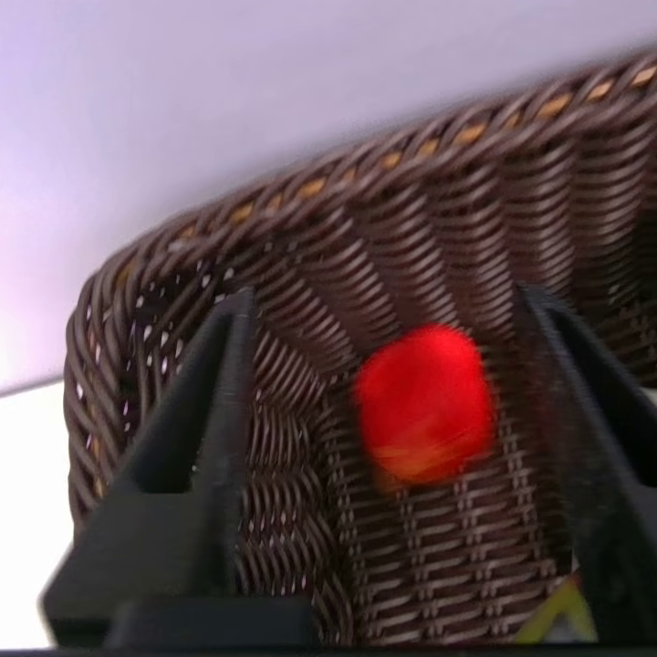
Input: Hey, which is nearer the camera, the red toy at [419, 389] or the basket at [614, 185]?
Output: Going with the basket.
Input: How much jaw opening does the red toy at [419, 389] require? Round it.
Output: Around 5 centimeters, I'd say.
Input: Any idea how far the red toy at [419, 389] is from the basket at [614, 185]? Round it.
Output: ~9 centimeters
